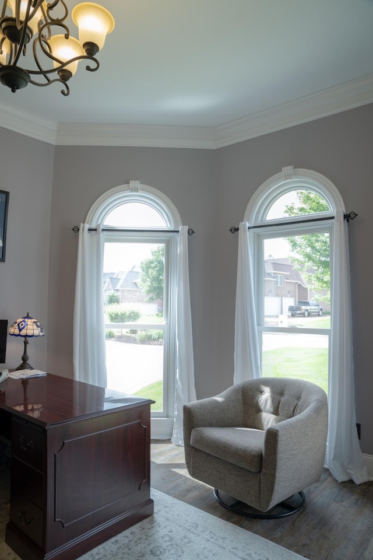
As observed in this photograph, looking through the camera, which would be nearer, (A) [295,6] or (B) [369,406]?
(A) [295,6]

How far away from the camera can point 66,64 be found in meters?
1.90

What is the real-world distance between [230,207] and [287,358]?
156 centimetres

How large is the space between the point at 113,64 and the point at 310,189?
76.9 inches

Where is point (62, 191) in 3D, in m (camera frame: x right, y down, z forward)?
(-1.28, -0.91, 4.15)

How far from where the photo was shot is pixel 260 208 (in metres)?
3.91

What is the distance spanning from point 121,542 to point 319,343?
2173 mm

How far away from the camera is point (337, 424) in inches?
123

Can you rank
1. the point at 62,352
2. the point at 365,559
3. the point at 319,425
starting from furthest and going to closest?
the point at 62,352 > the point at 319,425 > the point at 365,559

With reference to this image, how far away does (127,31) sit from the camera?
2.71 metres

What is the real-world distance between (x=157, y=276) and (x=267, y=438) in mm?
2210

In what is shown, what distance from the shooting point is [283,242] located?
379 cm

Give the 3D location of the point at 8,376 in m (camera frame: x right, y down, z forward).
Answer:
(-1.38, 0.75, 3.14)

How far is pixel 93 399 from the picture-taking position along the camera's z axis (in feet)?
8.11

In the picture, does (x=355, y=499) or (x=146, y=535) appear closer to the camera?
(x=146, y=535)

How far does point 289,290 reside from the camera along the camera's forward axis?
12.2 feet

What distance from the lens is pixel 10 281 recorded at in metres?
3.80

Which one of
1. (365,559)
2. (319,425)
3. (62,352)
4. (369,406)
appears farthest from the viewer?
(62,352)

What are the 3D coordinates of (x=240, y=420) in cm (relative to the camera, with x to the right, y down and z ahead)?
(42, 108, 311)

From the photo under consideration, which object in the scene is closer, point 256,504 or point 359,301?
point 256,504

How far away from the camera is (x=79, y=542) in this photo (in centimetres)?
211

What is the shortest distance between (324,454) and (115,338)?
2.28 meters

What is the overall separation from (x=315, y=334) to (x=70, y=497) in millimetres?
2337
